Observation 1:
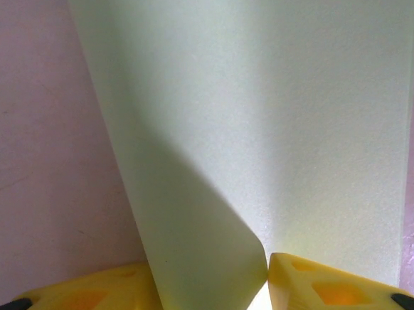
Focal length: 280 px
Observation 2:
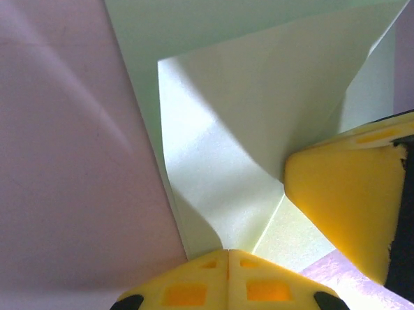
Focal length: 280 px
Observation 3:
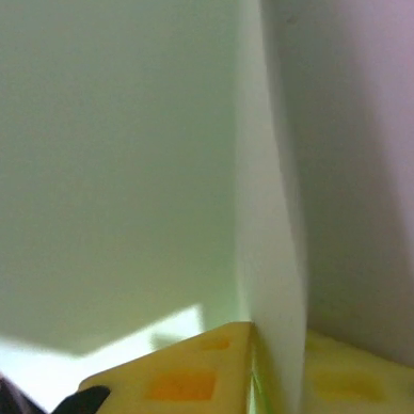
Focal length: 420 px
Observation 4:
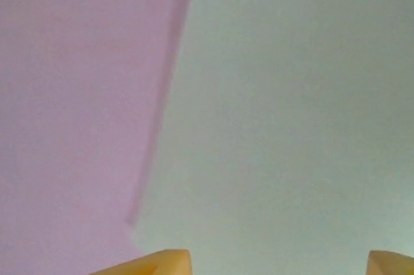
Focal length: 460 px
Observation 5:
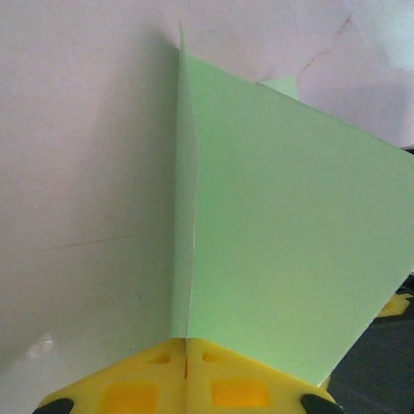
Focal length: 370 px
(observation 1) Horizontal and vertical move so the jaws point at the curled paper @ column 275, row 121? The move is 18 mm right and 49 mm up.
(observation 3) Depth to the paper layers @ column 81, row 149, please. 91 mm.
